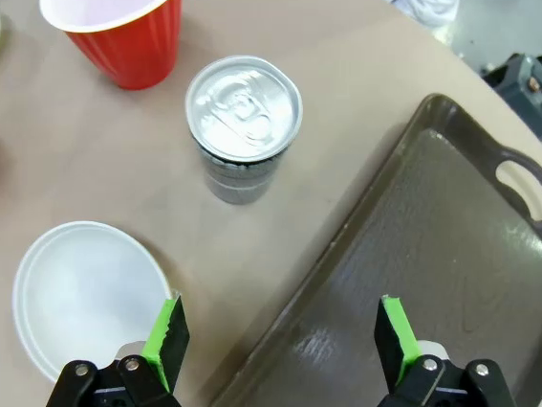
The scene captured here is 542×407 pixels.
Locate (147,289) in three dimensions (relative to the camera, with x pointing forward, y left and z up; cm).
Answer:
(23.6, 9.0, -6.2)

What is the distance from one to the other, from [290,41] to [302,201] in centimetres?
14.4

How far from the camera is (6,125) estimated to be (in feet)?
0.800

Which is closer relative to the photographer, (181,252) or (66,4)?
(66,4)

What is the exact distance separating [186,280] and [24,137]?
0.626 ft

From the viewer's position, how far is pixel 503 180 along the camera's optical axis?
28.5 centimetres

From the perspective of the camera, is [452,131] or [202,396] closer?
[202,396]

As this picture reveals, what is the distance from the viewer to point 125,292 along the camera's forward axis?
0.234m

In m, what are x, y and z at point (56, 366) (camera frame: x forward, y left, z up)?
(0.188, 0.147, -0.111)

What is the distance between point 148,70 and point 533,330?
1.389 feet

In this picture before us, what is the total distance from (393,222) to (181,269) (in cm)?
16.6

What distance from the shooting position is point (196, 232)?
0.248m

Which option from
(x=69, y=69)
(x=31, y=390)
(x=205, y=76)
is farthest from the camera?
(x=69, y=69)

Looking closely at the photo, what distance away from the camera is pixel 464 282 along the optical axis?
26.1 centimetres

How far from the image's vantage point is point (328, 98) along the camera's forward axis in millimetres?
278

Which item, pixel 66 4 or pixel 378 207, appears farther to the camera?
pixel 378 207

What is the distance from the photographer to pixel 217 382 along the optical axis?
0.752ft

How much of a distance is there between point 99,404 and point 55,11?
0.205m

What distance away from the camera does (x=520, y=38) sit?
1173 millimetres

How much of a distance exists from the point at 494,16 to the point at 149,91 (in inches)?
63.85

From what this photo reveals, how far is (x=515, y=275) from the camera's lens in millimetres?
269

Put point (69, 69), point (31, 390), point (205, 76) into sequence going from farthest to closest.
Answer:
point (69, 69), point (31, 390), point (205, 76)

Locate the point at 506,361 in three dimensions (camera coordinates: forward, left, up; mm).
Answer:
(254, -226, -151)
